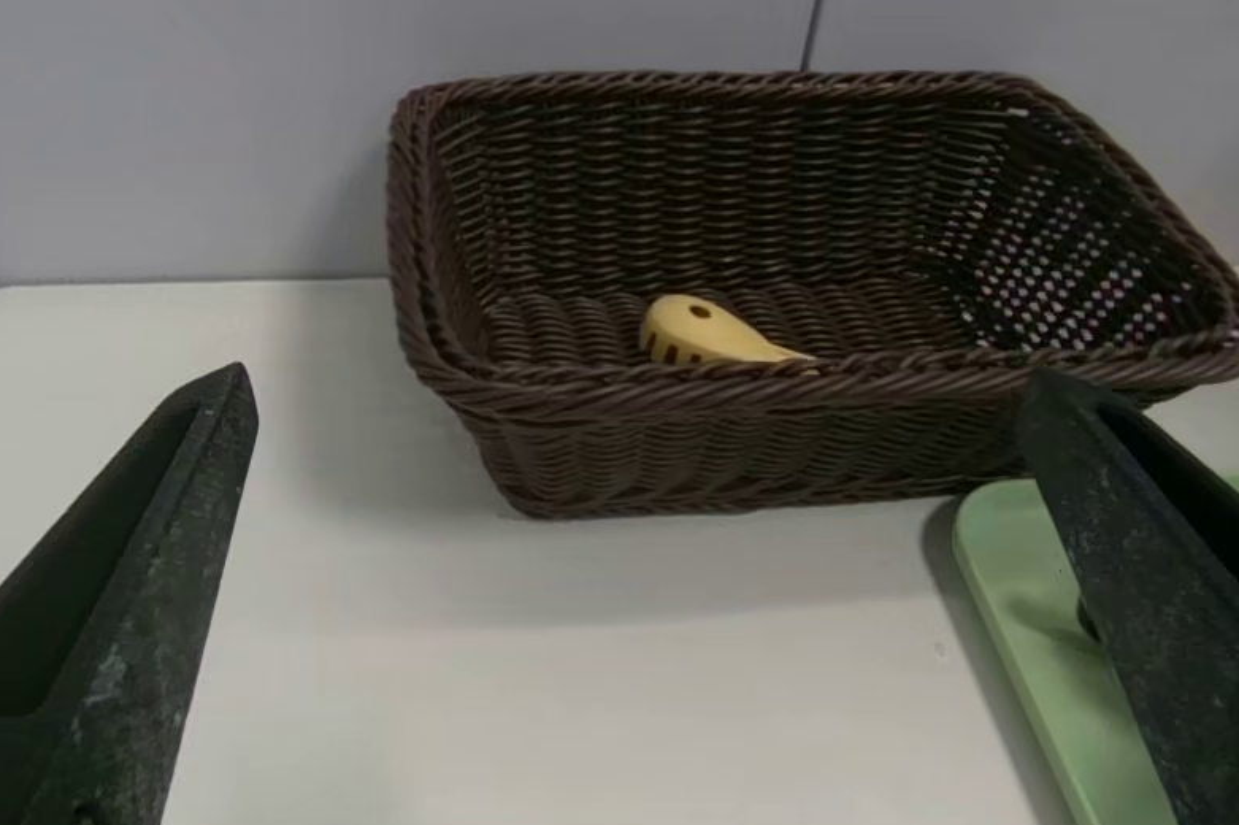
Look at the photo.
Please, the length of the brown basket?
~29.8cm
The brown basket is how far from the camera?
~48.6cm
